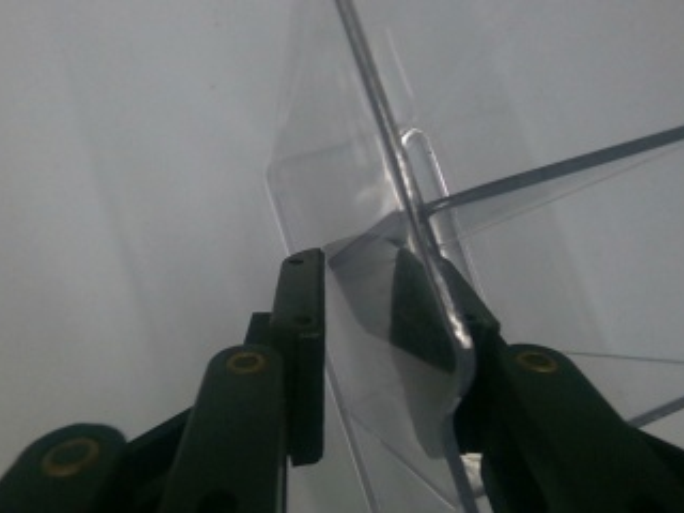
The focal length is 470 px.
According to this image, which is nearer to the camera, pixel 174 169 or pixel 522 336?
pixel 174 169

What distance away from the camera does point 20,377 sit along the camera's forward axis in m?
0.125

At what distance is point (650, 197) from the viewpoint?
204mm

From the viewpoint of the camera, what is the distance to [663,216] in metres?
0.204

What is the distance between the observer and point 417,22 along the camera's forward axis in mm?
184

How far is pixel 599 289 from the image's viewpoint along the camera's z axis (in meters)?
0.188

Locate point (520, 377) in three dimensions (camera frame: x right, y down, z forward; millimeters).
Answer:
(25, 17, 67)

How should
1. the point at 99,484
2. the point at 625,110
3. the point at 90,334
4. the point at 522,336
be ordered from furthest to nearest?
the point at 625,110
the point at 522,336
the point at 90,334
the point at 99,484

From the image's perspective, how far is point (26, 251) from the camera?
0.131m

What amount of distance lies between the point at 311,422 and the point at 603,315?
0.521 feet

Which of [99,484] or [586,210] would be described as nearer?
[99,484]

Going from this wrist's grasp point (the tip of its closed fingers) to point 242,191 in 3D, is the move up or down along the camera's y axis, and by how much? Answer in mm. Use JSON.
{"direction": "up", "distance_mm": 28}

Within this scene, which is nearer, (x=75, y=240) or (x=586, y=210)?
(x=75, y=240)

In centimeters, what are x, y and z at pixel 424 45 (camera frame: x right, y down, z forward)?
(3.2, -8.2, 18.3)

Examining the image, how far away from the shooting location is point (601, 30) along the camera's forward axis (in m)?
0.211

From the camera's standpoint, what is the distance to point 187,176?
0.486 feet

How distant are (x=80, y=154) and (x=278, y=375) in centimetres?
11.5

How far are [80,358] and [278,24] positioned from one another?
0.131 metres

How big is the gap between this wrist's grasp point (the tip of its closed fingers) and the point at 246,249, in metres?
0.050

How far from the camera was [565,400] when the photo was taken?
0.063 meters

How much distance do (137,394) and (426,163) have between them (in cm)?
12.5

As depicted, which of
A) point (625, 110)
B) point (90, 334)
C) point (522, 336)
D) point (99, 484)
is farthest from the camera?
point (625, 110)

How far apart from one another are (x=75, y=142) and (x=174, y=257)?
1.87 inches

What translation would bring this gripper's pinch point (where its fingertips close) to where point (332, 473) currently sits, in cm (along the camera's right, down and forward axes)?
(-0.4, 6.0, 2.9)

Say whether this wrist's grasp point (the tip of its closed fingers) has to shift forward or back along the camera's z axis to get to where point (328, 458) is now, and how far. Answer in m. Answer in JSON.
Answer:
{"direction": "forward", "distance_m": 0.030}

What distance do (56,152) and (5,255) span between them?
1.36 inches

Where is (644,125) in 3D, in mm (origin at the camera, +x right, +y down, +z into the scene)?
(131, -57, 209)
